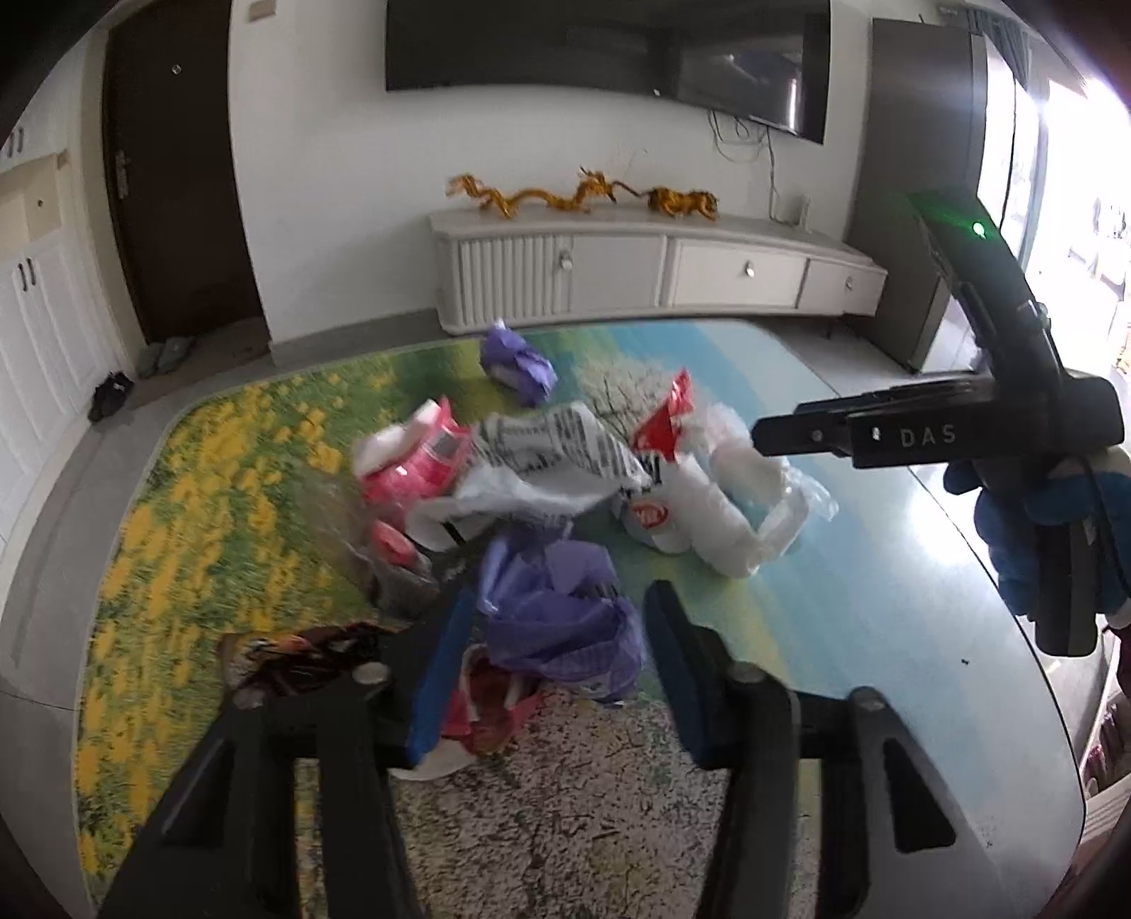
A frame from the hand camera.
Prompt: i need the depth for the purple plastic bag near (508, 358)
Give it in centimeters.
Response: That's 27.5cm.

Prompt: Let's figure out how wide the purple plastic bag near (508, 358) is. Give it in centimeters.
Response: Roughly 3.0cm.

